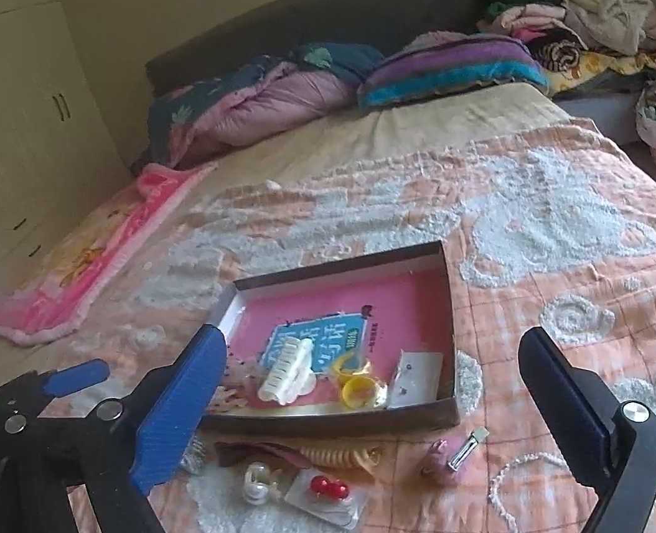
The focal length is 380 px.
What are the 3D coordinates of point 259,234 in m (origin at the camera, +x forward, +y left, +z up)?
(0.707, 0.128, 0.058)

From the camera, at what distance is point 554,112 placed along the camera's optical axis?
74.6cm

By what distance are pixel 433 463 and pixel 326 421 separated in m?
0.098

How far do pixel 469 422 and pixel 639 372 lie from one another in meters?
0.159

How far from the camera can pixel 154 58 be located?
7.189 ft

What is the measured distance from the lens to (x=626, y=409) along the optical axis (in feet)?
0.205

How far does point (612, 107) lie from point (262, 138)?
144.7cm

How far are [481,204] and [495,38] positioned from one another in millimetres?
921

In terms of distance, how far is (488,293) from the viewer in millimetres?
394

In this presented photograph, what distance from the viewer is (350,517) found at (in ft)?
0.850

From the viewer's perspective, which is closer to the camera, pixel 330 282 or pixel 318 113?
pixel 330 282

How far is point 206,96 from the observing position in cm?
136.6

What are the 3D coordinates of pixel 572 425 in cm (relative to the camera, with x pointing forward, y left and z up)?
(7.3, -5.7, -4.0)

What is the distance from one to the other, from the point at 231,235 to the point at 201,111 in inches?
33.19

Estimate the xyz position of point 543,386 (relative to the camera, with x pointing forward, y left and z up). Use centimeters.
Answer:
(9.0, -5.8, -3.5)

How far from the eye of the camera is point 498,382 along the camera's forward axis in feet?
0.993

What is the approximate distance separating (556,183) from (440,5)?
5.407ft

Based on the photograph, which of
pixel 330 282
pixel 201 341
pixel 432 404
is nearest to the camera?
pixel 201 341

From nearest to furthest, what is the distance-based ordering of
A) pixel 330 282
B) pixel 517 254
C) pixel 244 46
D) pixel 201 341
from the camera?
pixel 201 341 → pixel 517 254 → pixel 330 282 → pixel 244 46

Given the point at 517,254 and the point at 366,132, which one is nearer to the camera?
the point at 517,254

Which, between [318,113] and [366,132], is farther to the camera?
[318,113]

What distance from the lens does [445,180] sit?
2.138 ft

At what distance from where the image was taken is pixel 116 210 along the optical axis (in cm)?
135.4
